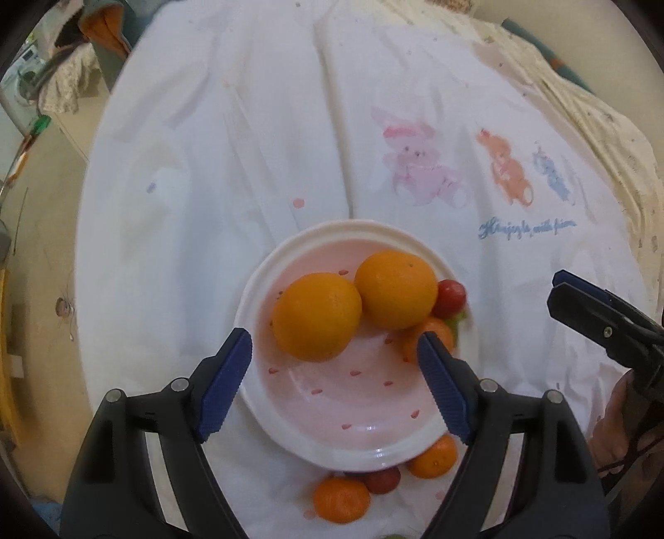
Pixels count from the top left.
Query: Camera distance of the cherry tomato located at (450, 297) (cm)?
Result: 18.8 cm
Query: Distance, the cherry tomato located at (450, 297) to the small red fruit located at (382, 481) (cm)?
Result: 16.1 cm
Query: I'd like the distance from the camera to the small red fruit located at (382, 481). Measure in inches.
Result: 5.7 in
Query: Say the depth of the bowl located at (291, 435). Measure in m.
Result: 0.143 m
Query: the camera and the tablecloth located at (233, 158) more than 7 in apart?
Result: yes
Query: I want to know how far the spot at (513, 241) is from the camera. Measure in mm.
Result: 261 mm
